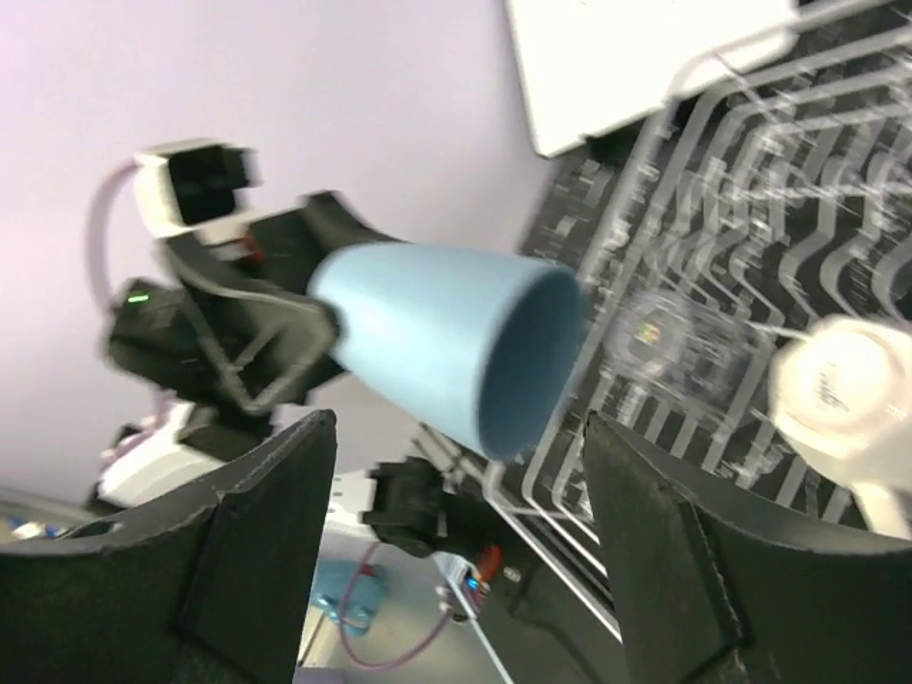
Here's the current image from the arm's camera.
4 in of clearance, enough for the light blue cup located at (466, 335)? Yes.
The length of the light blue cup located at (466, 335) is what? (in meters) 0.117 m.
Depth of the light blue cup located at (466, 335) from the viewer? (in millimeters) 183 mm.
